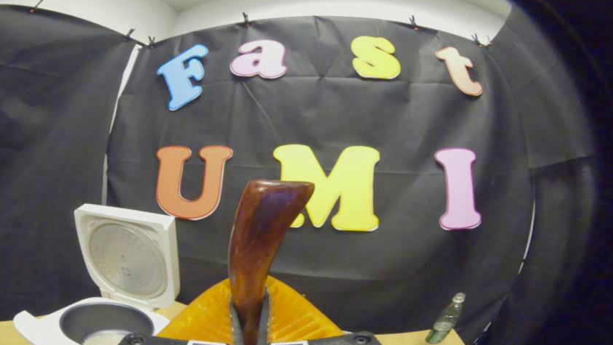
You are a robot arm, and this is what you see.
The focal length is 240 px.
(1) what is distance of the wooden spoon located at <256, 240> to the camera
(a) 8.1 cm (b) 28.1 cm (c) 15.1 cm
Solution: a
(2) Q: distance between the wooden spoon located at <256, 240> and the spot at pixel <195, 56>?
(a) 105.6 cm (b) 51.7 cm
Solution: a
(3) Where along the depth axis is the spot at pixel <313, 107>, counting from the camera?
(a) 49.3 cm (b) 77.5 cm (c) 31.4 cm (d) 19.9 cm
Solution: b
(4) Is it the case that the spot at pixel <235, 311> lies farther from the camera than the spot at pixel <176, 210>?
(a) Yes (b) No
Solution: b
